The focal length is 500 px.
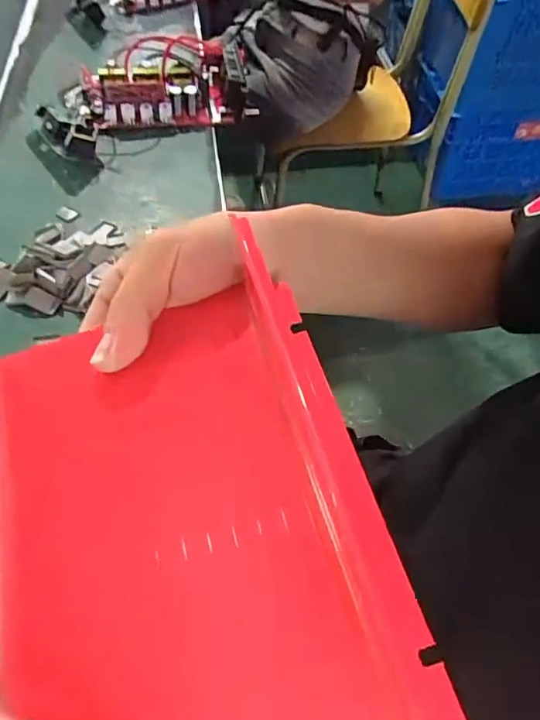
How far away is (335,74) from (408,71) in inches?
17.59

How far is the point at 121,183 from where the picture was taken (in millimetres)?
590

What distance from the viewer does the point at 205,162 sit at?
0.627 m

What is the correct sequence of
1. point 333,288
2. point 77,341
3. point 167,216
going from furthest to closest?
point 167,216
point 333,288
point 77,341

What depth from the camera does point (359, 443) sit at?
56.7 centimetres

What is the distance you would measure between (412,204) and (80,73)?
142.8 centimetres

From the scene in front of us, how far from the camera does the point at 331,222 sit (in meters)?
0.298

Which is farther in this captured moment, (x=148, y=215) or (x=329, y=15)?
(x=329, y=15)

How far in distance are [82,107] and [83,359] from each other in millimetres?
553

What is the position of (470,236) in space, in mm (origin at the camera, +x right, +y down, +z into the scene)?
(143, -88, 359)

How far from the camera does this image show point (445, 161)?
55.40 inches

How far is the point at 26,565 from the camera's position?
0.195m

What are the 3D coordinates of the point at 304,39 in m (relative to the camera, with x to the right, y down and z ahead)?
(0.072, -0.673, 1.053)

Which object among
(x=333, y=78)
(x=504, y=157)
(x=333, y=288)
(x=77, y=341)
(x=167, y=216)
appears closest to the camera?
(x=77, y=341)

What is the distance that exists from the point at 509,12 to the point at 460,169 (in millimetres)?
453

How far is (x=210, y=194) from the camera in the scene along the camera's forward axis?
601 millimetres

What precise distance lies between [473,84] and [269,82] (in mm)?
485

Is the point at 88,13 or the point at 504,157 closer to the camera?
the point at 88,13

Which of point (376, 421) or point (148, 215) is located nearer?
point (148, 215)

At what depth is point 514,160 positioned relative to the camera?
1.458m

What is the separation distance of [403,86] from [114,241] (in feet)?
4.238

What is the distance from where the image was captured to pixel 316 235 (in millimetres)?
290

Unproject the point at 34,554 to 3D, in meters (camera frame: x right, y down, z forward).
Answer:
(-0.093, 0.077, 0.198)
